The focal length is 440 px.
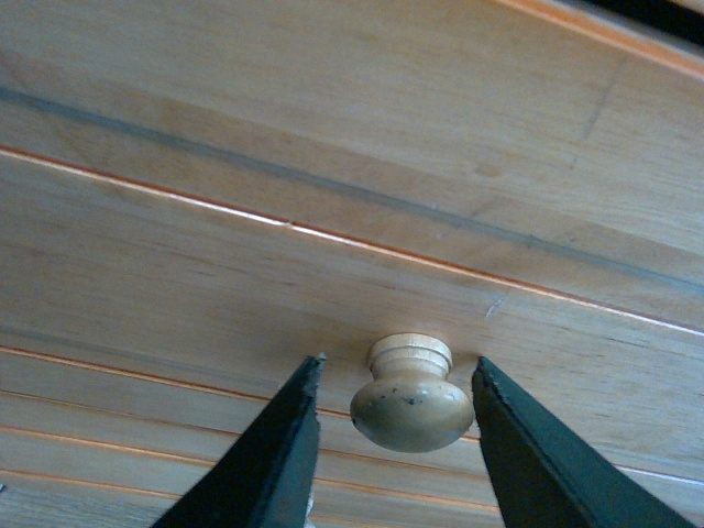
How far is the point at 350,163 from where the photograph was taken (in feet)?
0.21

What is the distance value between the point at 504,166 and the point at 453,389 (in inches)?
1.74

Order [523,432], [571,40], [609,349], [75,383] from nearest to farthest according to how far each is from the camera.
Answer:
1. [571,40]
2. [523,432]
3. [609,349]
4. [75,383]

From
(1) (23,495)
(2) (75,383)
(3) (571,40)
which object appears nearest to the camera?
(3) (571,40)

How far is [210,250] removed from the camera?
0.08 metres

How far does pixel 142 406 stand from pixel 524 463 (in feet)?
0.38

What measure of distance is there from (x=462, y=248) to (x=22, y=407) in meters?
0.16

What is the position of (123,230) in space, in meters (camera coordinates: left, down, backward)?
(0.039, -0.007, -0.075)

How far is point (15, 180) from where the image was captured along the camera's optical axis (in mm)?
69

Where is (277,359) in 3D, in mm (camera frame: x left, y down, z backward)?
(18, 22, -106)

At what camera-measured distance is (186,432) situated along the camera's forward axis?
155mm

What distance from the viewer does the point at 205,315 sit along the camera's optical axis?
93mm

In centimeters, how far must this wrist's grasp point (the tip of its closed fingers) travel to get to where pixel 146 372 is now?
6.6

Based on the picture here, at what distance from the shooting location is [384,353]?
9.4 cm

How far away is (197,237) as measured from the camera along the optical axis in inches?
2.96

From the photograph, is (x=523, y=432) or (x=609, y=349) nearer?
(x=523, y=432)

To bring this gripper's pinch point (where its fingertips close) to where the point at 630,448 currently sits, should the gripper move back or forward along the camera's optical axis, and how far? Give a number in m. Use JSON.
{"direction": "forward", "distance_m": 0.033}

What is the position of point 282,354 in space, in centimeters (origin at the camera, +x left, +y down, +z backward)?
(1.7, 2.0, -10.4)

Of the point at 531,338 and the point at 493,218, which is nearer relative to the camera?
the point at 493,218

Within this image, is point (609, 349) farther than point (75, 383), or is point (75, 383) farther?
point (75, 383)

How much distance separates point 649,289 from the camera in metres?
0.08

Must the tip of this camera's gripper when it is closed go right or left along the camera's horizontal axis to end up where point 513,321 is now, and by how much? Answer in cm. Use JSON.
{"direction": "right", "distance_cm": 2.5}

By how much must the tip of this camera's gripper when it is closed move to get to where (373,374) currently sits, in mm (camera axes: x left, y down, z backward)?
(3, 0, 6)

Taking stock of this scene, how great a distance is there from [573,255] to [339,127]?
0.04 metres

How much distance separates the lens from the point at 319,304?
0.287ft

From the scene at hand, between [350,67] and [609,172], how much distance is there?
0.04 metres

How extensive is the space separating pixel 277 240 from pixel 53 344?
0.08m
